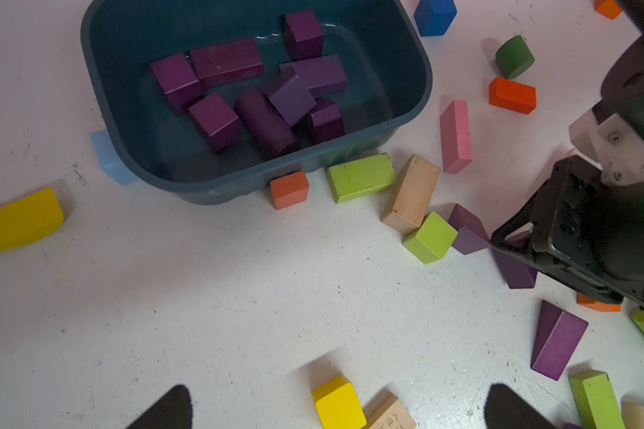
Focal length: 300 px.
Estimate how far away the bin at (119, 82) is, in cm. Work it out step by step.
True size ≈ 24.7 cm
Opposite edges: (102, 115), (407, 13)
Size in pixels = sqrt((407 - 102)^2 + (115 - 13)^2) = 322 px
Distance = focal length * true size / size in pixels = 300 * 24.7 / 322 = 23.0 cm
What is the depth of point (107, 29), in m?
0.218
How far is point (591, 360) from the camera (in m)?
0.290
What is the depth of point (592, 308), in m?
0.298
